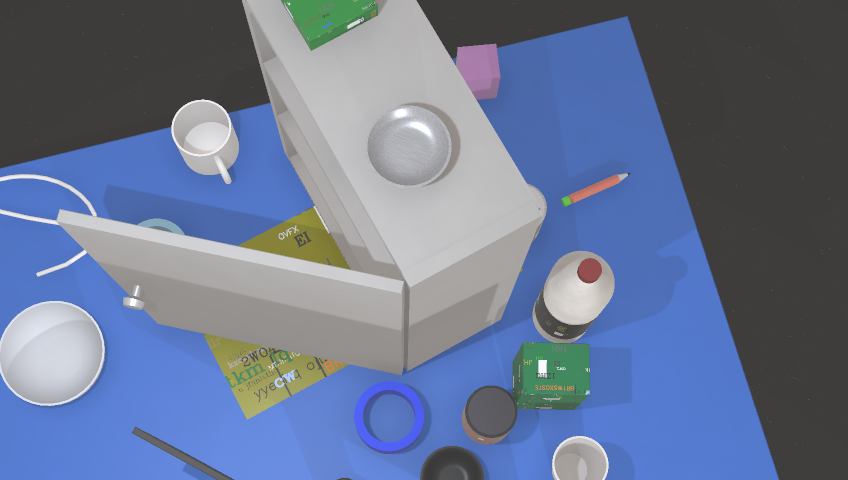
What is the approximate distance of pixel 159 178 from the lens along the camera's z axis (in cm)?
200.9

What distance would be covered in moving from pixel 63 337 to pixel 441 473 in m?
0.600

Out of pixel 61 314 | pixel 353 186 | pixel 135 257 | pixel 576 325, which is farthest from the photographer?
pixel 61 314

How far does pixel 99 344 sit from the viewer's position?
6.275 ft

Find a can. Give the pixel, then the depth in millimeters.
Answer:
(489,414), 1818 millimeters

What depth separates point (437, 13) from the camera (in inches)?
110.33

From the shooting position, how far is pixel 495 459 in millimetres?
1912

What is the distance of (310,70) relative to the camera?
1.419 m

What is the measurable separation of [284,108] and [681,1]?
1308 mm

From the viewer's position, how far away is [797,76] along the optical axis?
9.123ft

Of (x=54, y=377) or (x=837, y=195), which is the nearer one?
(x=54, y=377)

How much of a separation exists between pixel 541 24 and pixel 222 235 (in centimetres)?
108.9

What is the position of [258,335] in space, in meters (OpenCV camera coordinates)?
(-0.236, 0.136, 1.852)

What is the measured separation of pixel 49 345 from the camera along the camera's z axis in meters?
1.938

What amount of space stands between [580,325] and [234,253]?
0.620 meters

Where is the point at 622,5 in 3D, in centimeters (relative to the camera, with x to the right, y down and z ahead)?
(43.1, -50.9, 281.4)

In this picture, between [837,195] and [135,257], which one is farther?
[837,195]

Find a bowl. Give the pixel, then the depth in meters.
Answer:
(408,146), 1.395 meters

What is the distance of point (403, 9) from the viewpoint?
1.438 metres
